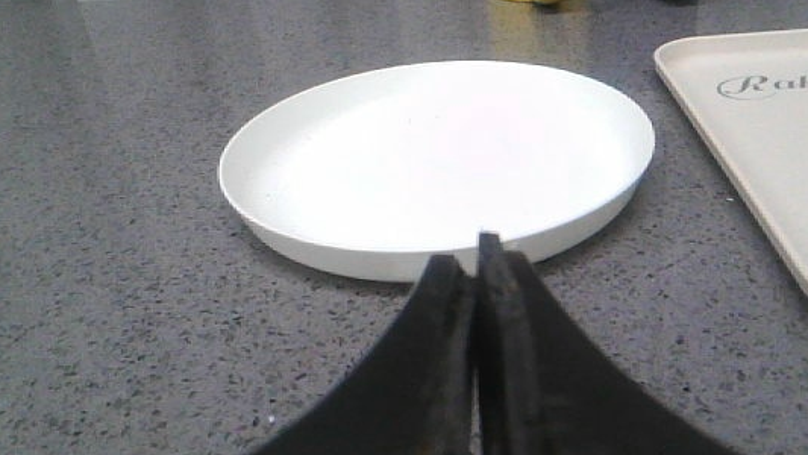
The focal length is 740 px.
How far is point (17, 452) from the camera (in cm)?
20.1
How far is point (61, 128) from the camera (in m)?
0.413
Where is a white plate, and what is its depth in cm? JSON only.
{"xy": [372, 173], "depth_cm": 33.7}
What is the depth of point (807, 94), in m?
0.374
